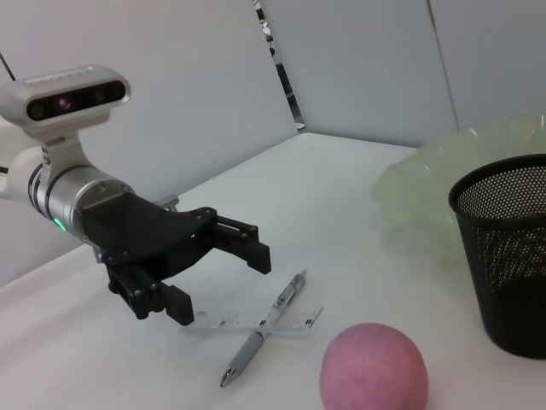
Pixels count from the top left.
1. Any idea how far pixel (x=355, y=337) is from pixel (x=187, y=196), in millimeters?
607 mm.
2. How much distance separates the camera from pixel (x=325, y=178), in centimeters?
72.7 cm.
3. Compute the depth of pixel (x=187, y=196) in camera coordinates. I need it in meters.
0.872 m.
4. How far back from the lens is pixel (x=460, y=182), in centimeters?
34.1 cm.
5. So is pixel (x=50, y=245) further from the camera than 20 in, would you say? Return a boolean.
True
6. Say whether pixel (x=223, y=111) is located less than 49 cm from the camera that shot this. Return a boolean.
False
